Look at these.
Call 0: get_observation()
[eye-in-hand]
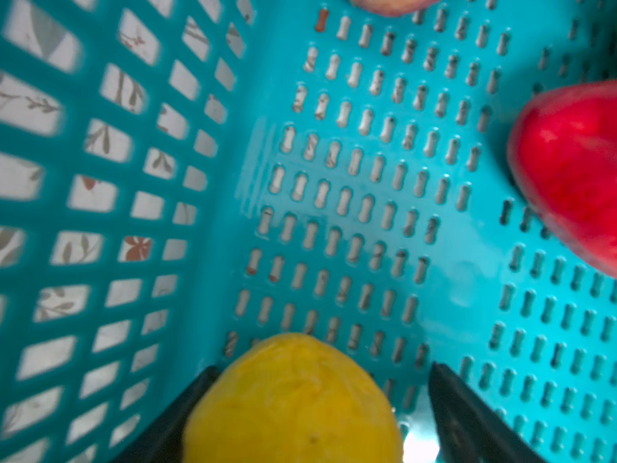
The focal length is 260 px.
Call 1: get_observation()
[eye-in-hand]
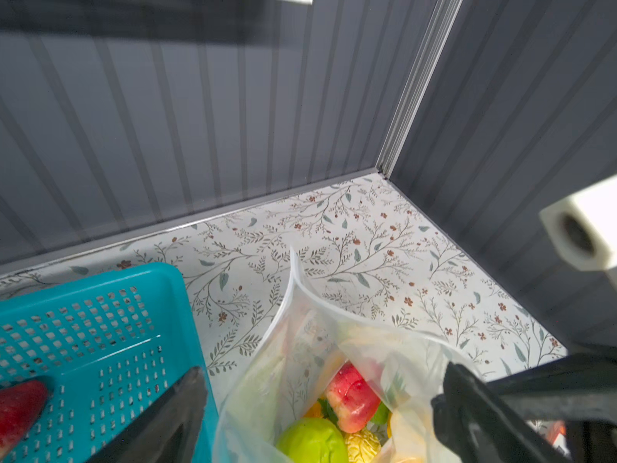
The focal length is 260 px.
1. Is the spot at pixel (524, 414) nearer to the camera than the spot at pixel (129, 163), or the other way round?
the spot at pixel (524, 414)
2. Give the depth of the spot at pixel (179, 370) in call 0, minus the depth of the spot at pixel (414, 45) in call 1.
-45.4 centimetres
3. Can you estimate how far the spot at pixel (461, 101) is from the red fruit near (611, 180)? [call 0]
~5.5 centimetres
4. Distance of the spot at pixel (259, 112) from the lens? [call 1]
~48.1 centimetres
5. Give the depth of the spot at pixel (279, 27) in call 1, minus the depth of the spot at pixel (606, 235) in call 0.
33.4 centimetres
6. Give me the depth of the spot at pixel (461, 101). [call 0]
~10.1 centimetres
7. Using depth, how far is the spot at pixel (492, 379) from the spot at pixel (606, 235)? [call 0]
~6.3 centimetres
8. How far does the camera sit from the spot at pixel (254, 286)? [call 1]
~44.3 centimetres
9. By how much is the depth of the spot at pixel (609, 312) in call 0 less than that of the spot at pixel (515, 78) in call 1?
35.8 centimetres
